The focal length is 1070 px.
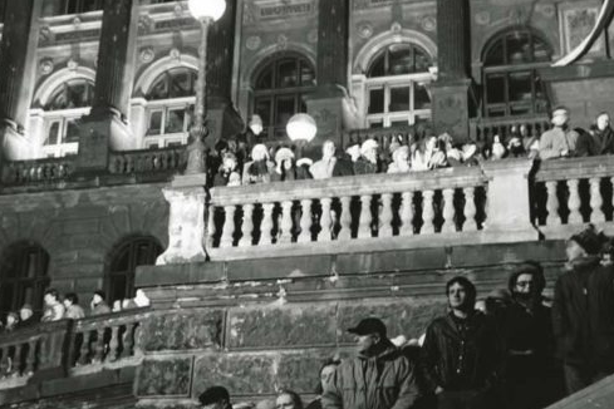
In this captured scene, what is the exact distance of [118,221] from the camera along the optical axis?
2712 cm

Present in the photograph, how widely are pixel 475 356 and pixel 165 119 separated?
22.1m

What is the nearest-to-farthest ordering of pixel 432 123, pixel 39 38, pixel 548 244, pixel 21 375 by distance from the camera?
pixel 548 244 < pixel 21 375 < pixel 432 123 < pixel 39 38

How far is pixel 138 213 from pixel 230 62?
492cm

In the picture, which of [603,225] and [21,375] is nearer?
[603,225]

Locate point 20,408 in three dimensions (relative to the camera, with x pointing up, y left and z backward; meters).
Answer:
(-2.78, 3.90, -14.65)

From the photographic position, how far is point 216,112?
27.1 meters

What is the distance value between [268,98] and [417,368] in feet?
69.1

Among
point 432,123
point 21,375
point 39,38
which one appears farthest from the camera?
point 39,38

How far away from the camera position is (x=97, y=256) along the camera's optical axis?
27064 millimetres

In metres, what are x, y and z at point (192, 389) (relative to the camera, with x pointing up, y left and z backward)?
(-2.07, 1.28, -11.97)

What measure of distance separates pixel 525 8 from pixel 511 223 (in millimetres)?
16937

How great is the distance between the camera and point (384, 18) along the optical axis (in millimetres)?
28566

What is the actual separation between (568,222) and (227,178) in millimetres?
4232

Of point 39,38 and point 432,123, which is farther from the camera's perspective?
point 39,38

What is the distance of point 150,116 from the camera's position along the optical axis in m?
29.5

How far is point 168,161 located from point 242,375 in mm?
15862

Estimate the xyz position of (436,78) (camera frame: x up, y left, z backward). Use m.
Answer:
(3.17, -3.25, -26.92)

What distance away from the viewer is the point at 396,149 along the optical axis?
49.3 ft

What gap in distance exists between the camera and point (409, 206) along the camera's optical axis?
12.0 m

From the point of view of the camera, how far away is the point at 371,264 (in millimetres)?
11623

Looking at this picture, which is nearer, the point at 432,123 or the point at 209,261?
the point at 209,261

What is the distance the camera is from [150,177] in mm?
26993
